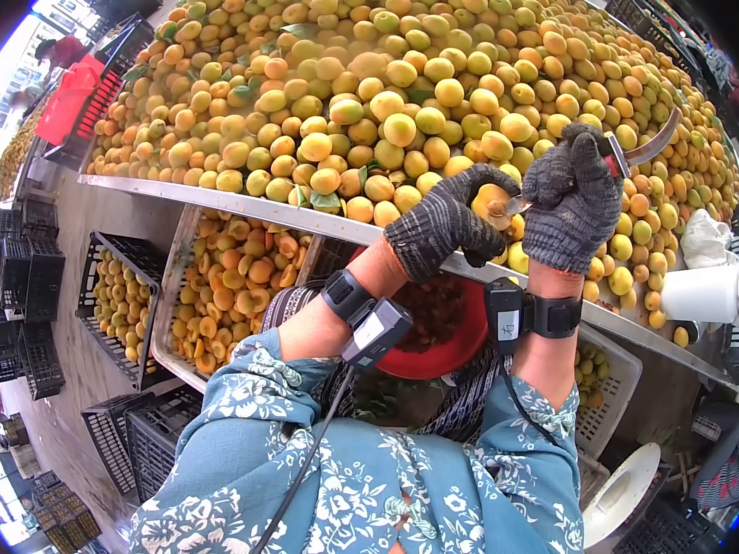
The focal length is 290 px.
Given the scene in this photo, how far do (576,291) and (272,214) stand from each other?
349 mm

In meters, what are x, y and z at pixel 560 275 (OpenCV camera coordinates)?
(0.156, -0.004, 0.195)

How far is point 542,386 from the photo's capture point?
0.224m

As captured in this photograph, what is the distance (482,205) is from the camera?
0.812 ft

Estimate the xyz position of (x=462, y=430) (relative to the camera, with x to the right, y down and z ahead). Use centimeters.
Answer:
(13.3, 21.4, 34.3)

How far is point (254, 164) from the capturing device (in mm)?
377

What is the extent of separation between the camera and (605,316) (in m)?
0.301

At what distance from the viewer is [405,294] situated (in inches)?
27.09

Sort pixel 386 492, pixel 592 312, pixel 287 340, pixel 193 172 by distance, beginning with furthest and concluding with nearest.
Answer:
pixel 193 172 > pixel 592 312 > pixel 287 340 > pixel 386 492

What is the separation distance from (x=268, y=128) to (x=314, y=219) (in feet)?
0.611

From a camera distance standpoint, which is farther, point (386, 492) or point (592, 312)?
point (592, 312)

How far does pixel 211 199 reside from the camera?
35.7 cm

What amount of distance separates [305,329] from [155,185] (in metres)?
0.383

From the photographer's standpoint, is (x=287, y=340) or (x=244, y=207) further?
(x=244, y=207)

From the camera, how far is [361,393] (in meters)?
0.757

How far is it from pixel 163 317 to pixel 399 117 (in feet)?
2.201

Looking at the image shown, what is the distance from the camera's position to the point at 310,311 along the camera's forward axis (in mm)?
277

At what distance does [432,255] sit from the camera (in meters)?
0.246

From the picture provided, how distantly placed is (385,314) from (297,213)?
184 mm

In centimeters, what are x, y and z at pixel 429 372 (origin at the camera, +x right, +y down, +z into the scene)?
(12.0, 18.7, 52.8)

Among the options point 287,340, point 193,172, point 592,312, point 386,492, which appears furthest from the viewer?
point 193,172

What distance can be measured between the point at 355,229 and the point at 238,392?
0.727ft

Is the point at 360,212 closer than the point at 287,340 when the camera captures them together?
No
